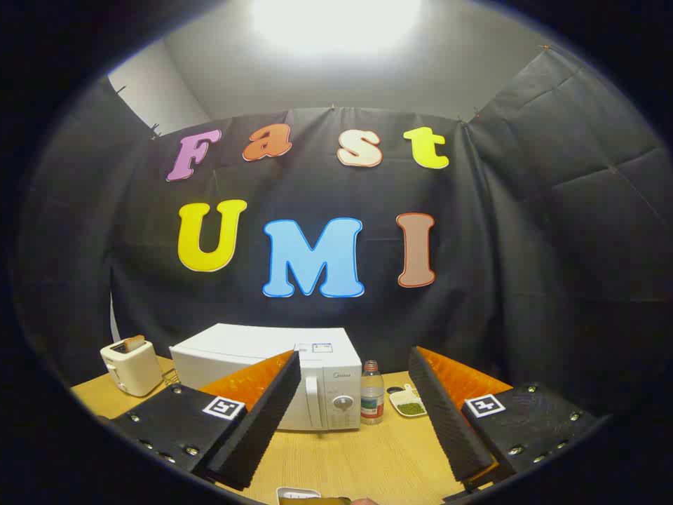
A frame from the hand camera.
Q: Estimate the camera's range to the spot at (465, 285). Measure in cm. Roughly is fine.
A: Close to 72 cm.
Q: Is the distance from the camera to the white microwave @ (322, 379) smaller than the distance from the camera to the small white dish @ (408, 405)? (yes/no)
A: yes
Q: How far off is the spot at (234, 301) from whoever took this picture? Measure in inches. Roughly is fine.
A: Its depth is about 29 in.
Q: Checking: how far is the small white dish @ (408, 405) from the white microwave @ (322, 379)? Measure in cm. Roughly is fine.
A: ~31 cm
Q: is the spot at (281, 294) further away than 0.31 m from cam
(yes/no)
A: yes
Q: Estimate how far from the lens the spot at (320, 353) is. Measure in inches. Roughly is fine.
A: Estimated at 16 in.
